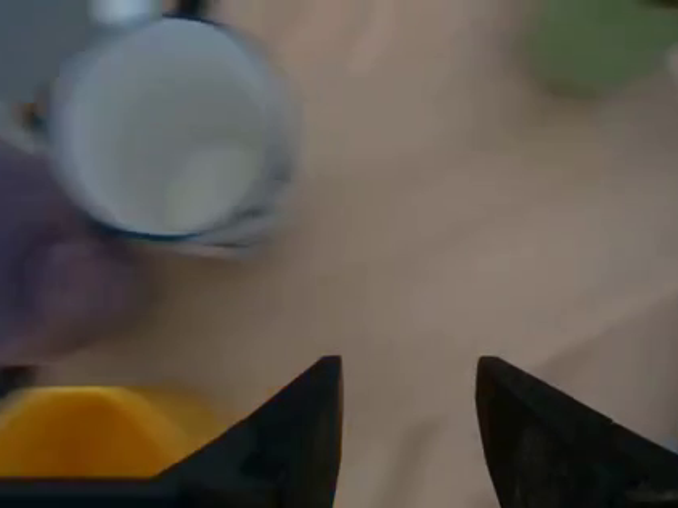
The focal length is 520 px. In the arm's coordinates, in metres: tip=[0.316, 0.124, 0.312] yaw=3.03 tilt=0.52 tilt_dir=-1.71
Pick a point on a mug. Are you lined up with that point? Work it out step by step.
Mug: pixel (166, 143)
Where the gripper would land: (387, 384)
Error right in the image ~ -0.082 m
Error up in the image ~ 0.083 m
Image right, in the arm's axes = (cos(yaw), sin(yaw)) = (cos(3.03), sin(3.03)) = (-0.994, 0.111)
Image up, in the arm's axes = (-sin(yaw), cos(yaw)) = (-0.111, -0.994)
Move = error right * image right + error up * image up = -0.082 * (-0.994, 0.111) + 0.083 * (-0.111, -0.994) = (0.072, -0.092) m
Goal = tip + move = (0.316, 0.124) + (0.072, -0.092) = (0.388, 0.032) m
Length of the move = sqrt(0.072**2 + (-0.092)**2) = 0.117 m
Lined up (within 0.02 m)? 0.117 >= 0.02, so no
